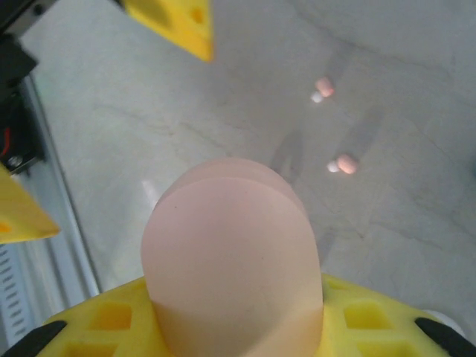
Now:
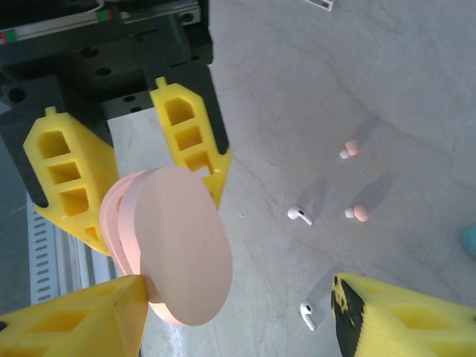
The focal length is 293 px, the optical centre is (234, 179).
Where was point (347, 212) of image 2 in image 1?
[331, 166]
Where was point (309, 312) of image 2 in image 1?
hidden
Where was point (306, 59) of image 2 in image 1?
out of view
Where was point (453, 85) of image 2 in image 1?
out of view
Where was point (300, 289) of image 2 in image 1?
hidden
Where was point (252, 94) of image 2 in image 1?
hidden
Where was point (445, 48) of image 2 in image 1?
out of view
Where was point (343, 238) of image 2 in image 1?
[330, 197]
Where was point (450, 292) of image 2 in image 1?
[470, 239]
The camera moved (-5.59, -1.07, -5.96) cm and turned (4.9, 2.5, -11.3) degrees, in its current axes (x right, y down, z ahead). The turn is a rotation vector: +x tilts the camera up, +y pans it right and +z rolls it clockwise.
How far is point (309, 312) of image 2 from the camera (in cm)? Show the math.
In image 1: hidden, so can't triangulate
Depth ≈ 33.1 cm
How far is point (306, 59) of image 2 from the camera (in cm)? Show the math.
In image 1: out of view, so can't triangulate
Depth ≈ 43.9 cm
